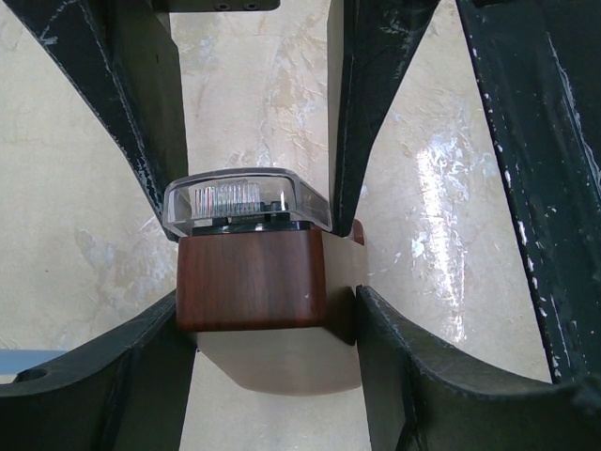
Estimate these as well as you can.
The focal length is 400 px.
Query: Give the depth of the point at (519, 282) relative to the camera.
A. 15.9 cm
B. 8.7 cm
C. 28.8 cm
Result: C. 28.8 cm
Query: Give the depth of the point at (532, 268) relative to the camera.
A. 28.8 cm
B. 40.4 cm
Result: A. 28.8 cm
Query: Give the depth of the point at (467, 306) relative to the camera.
A. 19.1 cm
B. 28.6 cm
C. 64.2 cm
D. 42.9 cm
Result: B. 28.6 cm
